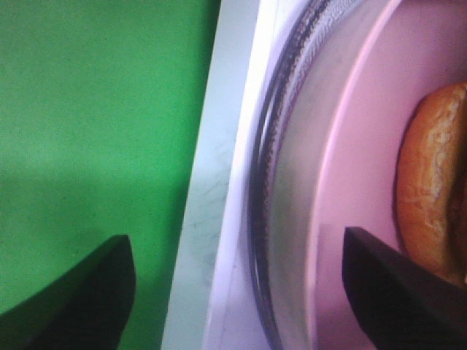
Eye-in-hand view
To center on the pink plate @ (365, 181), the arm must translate right.
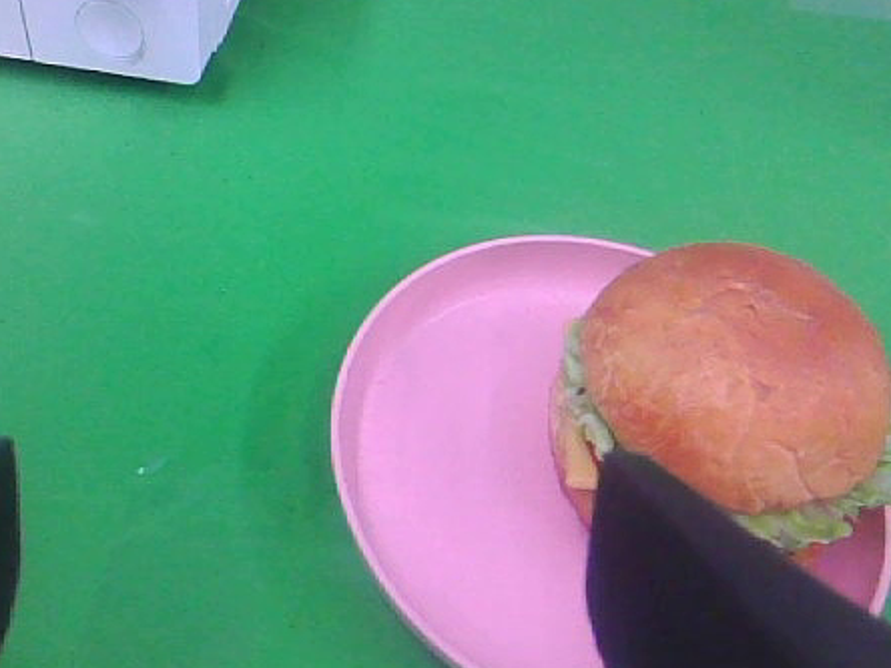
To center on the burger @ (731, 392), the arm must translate right.
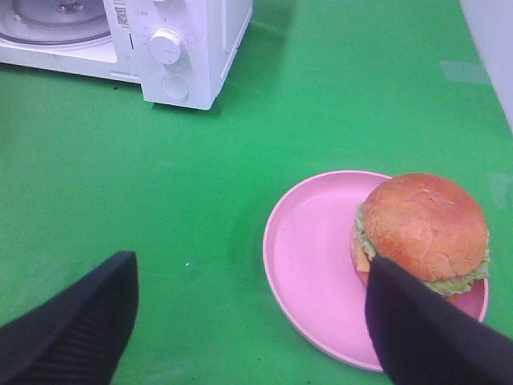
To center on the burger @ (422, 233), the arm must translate right.
